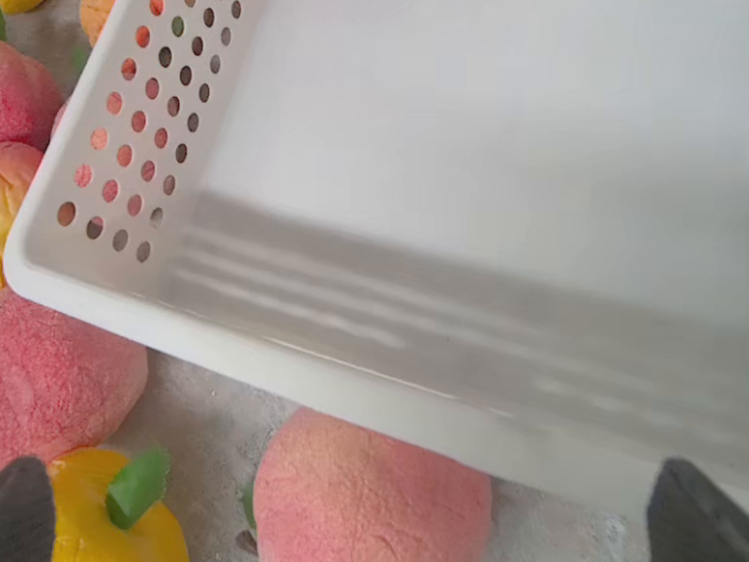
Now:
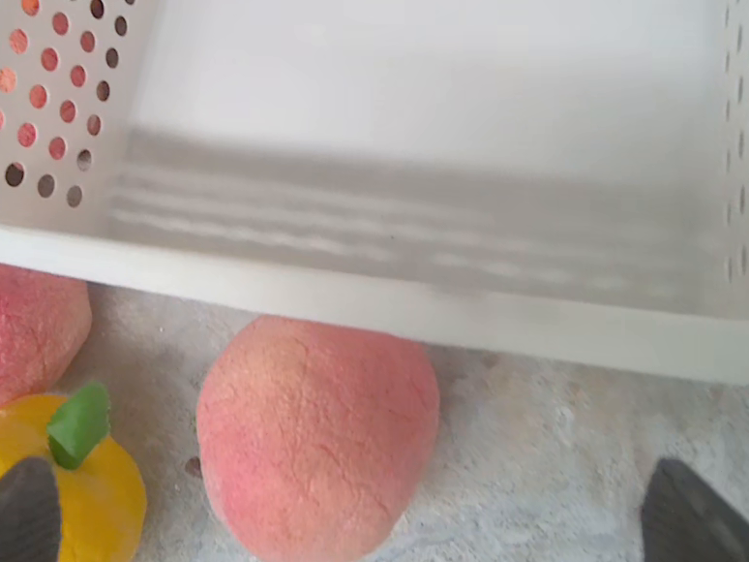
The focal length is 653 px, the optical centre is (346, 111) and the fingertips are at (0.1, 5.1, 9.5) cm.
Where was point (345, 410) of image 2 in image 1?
[405, 503]
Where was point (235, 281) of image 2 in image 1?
[294, 373]
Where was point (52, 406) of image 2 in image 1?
[116, 465]
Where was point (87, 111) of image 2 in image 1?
[165, 172]
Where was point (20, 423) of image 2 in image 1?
[81, 478]
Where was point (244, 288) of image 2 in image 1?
[302, 381]
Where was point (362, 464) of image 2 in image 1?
[418, 560]
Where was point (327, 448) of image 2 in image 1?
[386, 540]
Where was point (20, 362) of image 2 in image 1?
[85, 414]
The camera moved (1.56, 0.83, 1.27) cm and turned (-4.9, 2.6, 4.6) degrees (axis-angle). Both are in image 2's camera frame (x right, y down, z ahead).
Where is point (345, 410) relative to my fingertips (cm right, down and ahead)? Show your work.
Same point in image 1: (405, 503)
Lens distortion: small
Corrected for the turn = (405, 503) rotated by (4.9, -2.6, -4.6) degrees = (401, 425)
Disparity in x = 401 - 345 = 56 px
Pixels from centre = 401 - 346 = 55 px
Depth = (focal length × move right - pixels from centre × move ahead) / disparity = (653 × 1.56 - 55 × 1.27) / 56 = (1018.68 - 69.85) / 56 = 948.83 / 56 = 16.9 cm
Right of the camera ≈ 0.0 cm
Down from the camera ≈ 7.2 cm
From the fingertips = (right, down, depth) - fingertips = (0.0, 7.2, 16.9) - (0.1, 5.1, 9.5) = (-0.1, 2.1, 7.4) cm
Between the fingers? no
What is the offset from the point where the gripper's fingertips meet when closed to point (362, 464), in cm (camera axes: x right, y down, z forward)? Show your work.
Same point in image 1: (418, 560)
Lens distortion: small
Corrected for the turn = (418, 560) rotated by (4.9, -2.6, -4.6) degrees = (417, 475)
Disparity in x = 417 - 362 = 55 px
Pixels from centre = 417 - 346 = 71 px
Depth = (focal length × move right - pixels from centre × move ahead) / disparity = (653 × 1.56 - 71 × 1.27) / 55 = (1018.68 - 90.17) / 55 = 928.51 / 55 = 16.9 cm
Right of the camera ≈ 0.4 cm
Down from the camera ≈ 8.5 cm
From the fingertips = (right, down, depth) - fingertips = (0.4, 8.5, 16.9) - (0.1, 5.1, 9.5) = (0.3, 3.4, 7.4) cm
Between the fingers? no
